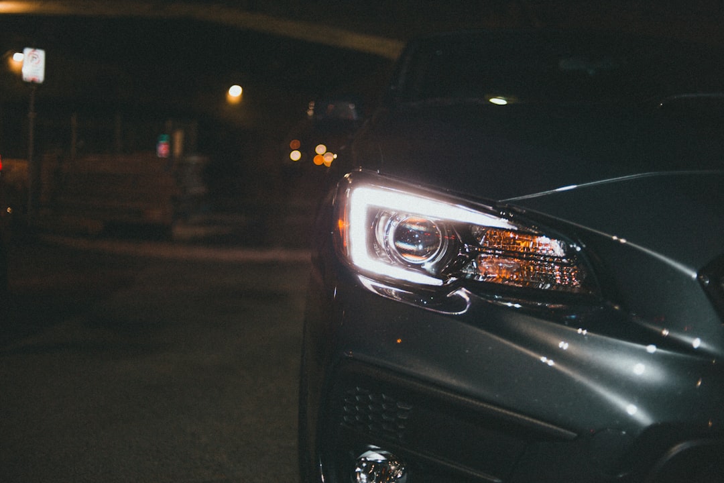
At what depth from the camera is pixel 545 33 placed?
3572mm

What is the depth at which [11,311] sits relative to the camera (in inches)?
219

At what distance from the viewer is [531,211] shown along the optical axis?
165 cm

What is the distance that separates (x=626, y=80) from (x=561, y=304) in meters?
1.88

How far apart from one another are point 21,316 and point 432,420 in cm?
461

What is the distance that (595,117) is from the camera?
217 cm

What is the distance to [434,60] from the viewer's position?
3385mm

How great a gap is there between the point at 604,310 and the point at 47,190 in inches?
514

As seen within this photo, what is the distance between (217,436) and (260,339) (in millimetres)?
1816

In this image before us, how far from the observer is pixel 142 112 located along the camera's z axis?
78.3 ft

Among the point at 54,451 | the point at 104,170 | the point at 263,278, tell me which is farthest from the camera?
the point at 104,170

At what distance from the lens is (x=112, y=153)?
58.3 feet

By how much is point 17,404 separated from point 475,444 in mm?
2683

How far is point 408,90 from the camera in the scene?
10.5 ft

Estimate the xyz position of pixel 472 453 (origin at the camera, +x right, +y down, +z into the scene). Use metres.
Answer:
(0.22, 0.42, 1.53)

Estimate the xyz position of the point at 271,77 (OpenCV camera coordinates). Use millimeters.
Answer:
(-3065, -5572, 26375)

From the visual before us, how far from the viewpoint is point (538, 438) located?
1489 mm

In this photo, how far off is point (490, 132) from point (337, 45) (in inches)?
553

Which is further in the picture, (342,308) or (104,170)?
(104,170)

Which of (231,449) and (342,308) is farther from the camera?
(231,449)

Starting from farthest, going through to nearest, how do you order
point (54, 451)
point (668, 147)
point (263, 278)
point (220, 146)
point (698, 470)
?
point (220, 146), point (263, 278), point (54, 451), point (668, 147), point (698, 470)

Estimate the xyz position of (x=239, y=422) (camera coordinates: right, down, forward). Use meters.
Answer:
(-0.53, 0.79, 3.38)

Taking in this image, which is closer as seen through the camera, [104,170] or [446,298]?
[446,298]
